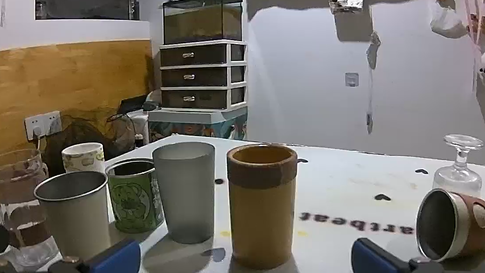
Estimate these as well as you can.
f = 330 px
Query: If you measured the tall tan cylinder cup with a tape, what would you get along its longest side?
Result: It comes to about 13.6 cm.
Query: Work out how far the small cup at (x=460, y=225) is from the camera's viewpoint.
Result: The camera is 28.0 cm from the small cup at (x=460, y=225).
